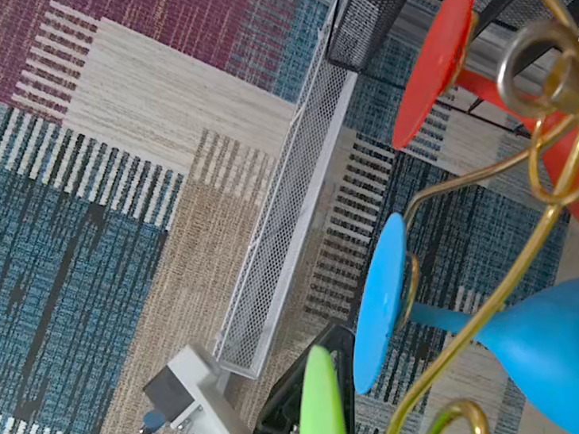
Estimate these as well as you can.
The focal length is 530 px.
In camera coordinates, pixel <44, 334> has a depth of 66.6 cm.
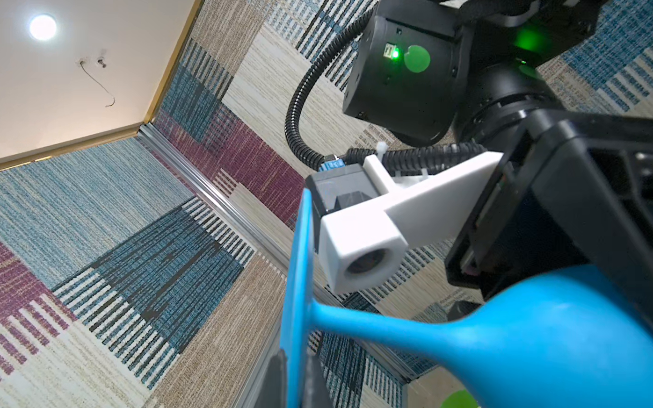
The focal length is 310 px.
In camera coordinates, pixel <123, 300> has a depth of 51.8 cm.
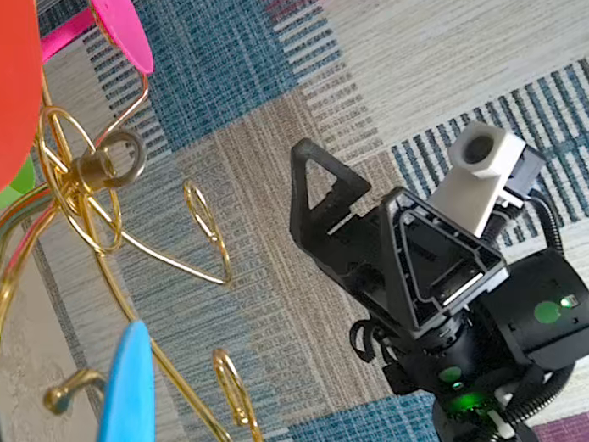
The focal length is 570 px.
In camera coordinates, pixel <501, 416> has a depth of 48.4 cm.
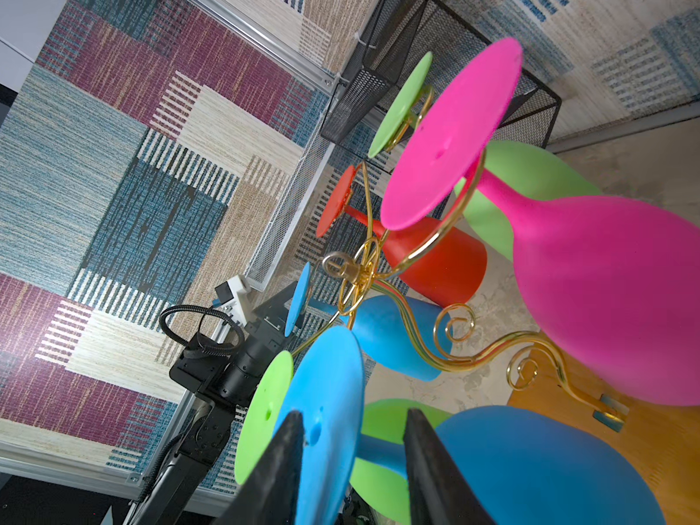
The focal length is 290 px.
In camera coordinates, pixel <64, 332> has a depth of 66.3 cm.
